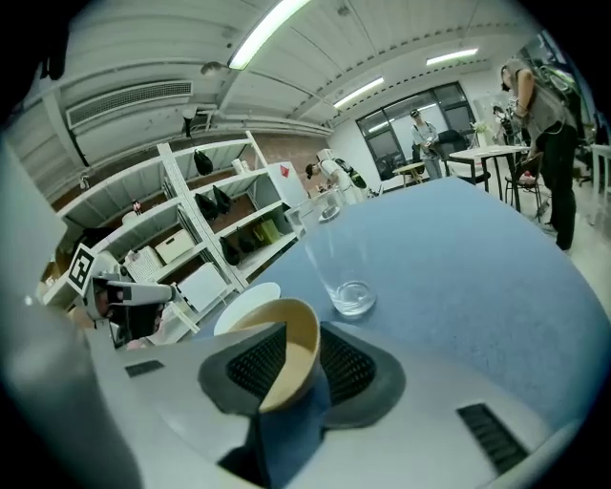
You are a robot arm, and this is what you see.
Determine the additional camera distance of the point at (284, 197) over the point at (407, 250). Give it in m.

1.52 metres

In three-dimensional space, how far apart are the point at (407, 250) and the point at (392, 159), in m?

5.04 metres

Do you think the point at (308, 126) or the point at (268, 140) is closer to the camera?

the point at (268, 140)

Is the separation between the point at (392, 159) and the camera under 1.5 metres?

no

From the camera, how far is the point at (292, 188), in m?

1.84 metres

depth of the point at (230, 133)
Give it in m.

1.78 metres

